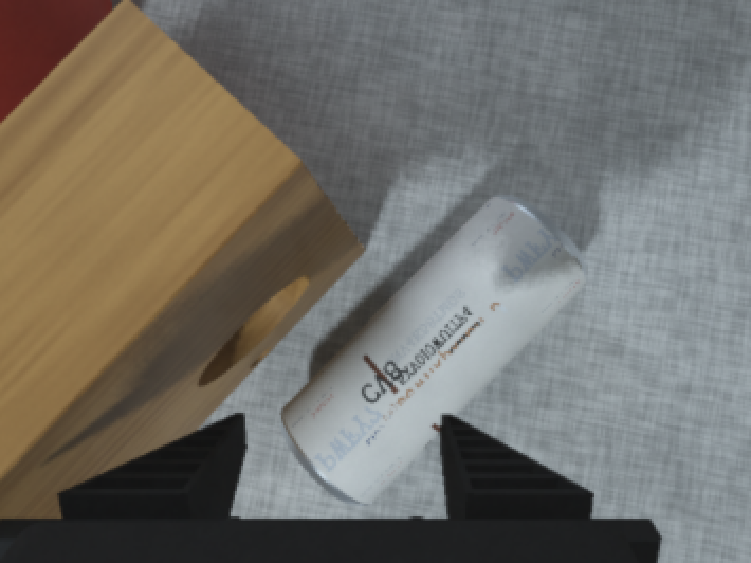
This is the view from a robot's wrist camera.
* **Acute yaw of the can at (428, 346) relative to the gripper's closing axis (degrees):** 45 degrees
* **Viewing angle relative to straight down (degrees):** 4 degrees
